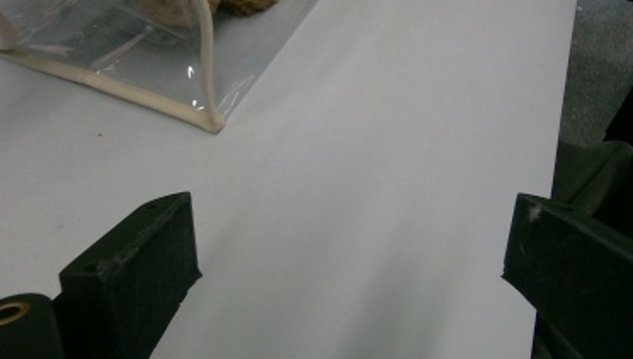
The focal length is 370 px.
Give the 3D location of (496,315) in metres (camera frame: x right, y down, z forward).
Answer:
(0.092, 0.070, 0.186)

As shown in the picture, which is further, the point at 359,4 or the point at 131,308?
the point at 359,4

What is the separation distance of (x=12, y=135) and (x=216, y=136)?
13.7cm

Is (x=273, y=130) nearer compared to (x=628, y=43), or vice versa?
(x=273, y=130)

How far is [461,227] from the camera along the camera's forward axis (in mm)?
213

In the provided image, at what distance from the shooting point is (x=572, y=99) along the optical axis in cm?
124.9

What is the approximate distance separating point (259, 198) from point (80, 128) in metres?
0.137

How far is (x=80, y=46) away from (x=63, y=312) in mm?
302

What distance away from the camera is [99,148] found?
0.242 m

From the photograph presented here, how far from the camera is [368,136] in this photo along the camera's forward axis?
24.9 centimetres

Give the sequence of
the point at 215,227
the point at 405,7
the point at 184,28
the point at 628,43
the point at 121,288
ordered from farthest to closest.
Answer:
1. the point at 628,43
2. the point at 405,7
3. the point at 184,28
4. the point at 215,227
5. the point at 121,288

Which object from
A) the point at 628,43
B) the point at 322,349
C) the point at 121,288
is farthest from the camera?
the point at 628,43

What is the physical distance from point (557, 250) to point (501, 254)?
14.1 centimetres

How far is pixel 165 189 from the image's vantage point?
0.741 ft

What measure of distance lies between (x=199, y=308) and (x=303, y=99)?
0.155 meters

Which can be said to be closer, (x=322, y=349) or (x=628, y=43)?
(x=322, y=349)

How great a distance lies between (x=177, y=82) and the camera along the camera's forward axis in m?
0.275

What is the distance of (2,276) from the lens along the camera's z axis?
196 mm

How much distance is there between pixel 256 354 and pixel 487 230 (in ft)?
0.472

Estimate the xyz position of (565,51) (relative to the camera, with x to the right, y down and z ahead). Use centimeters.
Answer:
(20.0, -10.2, 29.4)

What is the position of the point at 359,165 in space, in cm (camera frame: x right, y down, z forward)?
(2.8, -0.9, 23.6)

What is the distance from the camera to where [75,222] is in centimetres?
21.4

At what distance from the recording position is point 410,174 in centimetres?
23.3
